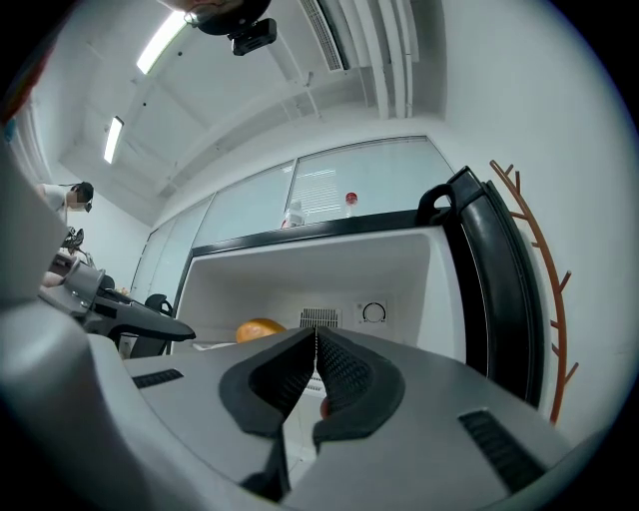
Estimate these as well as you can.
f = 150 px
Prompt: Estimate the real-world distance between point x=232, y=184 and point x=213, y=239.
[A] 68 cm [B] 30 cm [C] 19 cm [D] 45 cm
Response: [A]

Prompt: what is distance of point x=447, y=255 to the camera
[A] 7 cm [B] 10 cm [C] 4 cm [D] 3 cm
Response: [B]

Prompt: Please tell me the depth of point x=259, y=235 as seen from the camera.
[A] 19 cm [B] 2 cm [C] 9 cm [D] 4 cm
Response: [A]

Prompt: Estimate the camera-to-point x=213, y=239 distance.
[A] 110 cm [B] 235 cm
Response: [A]

